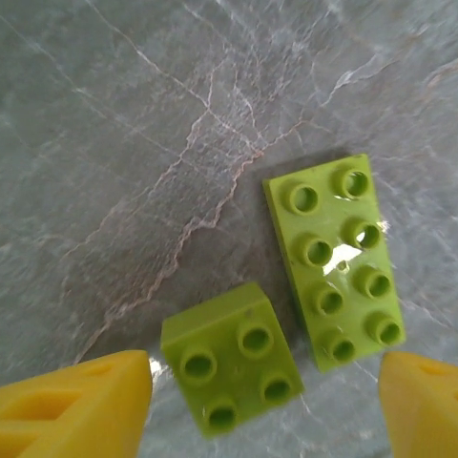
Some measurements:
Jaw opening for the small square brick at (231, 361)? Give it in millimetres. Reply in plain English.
To fit around the small square brick at (231, 361), the fingers should spread 31mm.
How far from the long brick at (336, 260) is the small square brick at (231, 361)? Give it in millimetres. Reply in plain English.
The straight-line distance between the small square brick at (231, 361) and the long brick at (336, 260) is 42mm.
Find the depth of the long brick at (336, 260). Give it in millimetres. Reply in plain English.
The depth at the long brick at (336, 260) is 113mm.
